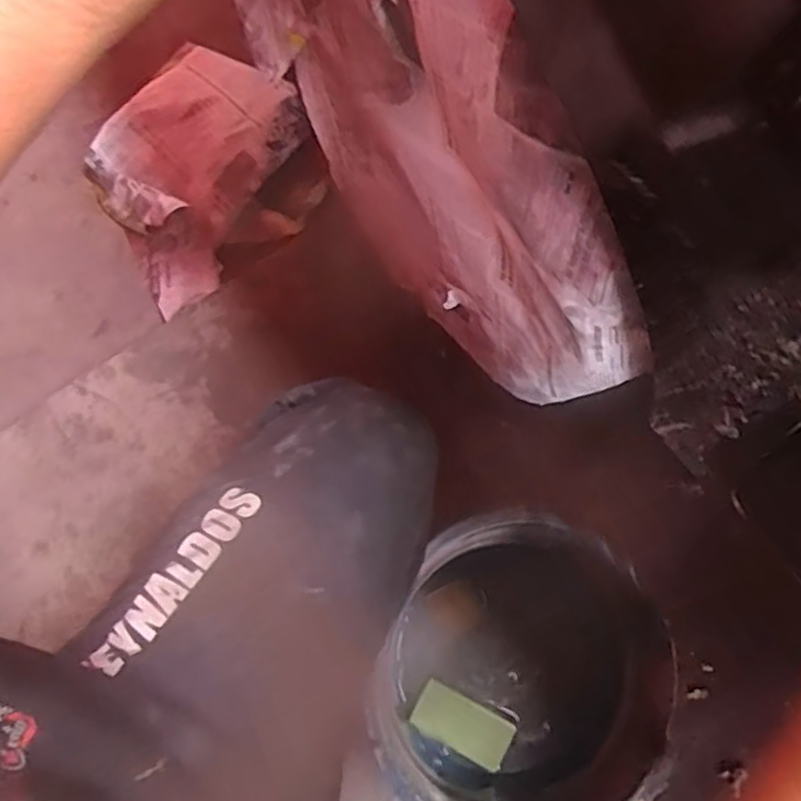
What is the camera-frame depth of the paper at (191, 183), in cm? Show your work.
Opposite edges: (106, 215), (294, 84)
Actual size across the view ≈ 31.4 cm
Apparent size = sqrt((294 - 106)^2 + (215 - 84)^2) = 229 px
Focal length ≈ 730 px
Distance = focal length * actual size / apparent size = 730 * 31.4 / 229 = 100.1 cm
